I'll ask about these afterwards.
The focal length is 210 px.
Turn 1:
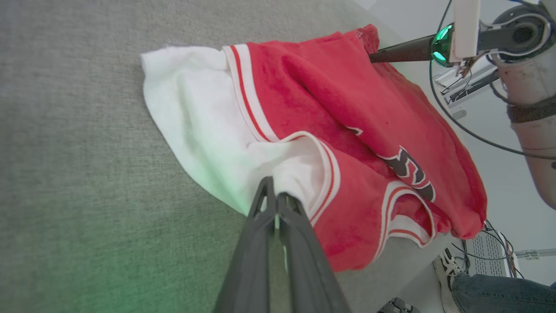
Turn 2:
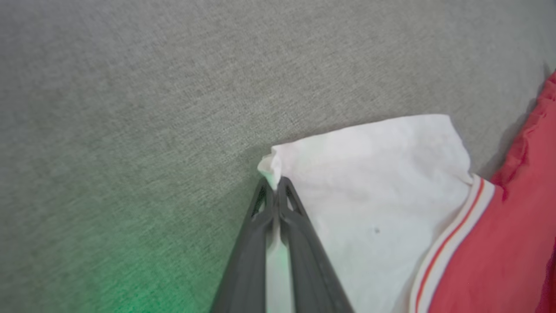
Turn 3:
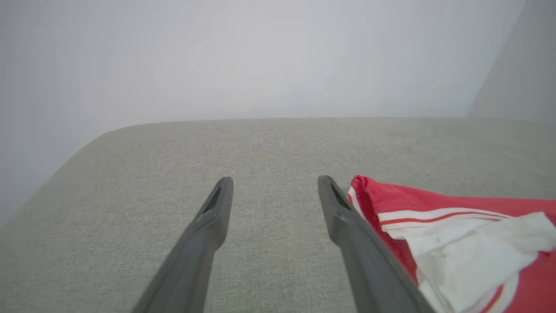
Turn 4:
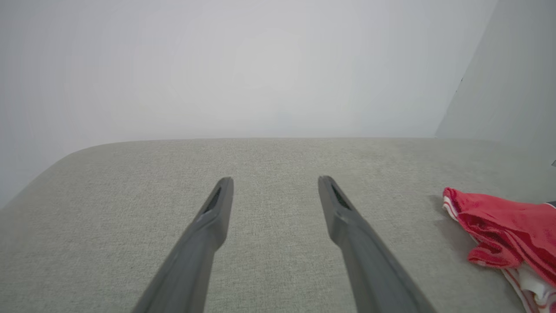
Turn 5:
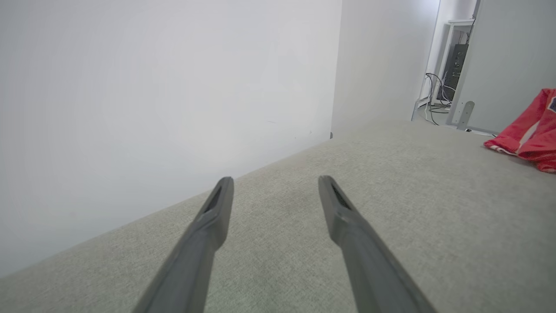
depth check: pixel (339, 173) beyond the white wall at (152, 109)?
no
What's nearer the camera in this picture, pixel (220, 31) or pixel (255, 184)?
Pixel (255, 184) is nearer.
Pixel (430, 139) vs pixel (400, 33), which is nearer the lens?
Looks like pixel (430, 139).
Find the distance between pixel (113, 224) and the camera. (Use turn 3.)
232 mm or so.
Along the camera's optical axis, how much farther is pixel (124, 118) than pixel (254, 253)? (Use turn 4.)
Depth difference is 317 mm.
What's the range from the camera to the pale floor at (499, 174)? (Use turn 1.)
1087 mm or so.
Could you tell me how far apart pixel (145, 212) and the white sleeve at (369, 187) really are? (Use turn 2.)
Around 119 mm, point to point.
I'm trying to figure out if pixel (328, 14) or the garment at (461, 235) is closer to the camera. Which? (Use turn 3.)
Closer: the garment at (461, 235)
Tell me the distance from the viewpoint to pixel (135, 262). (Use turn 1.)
It's about 94 mm away.
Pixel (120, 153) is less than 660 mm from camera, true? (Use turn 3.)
yes
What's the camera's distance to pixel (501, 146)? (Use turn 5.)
Roughly 333 mm.
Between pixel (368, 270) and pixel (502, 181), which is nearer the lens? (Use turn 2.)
Pixel (368, 270), I think.
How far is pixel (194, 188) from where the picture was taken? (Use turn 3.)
The depth is 272 mm.
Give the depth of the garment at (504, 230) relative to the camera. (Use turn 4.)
Estimated at 220 mm.
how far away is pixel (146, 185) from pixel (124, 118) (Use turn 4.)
It's about 331 mm.
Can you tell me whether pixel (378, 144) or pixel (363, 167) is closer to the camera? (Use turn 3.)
Pixel (363, 167), by the look of it.
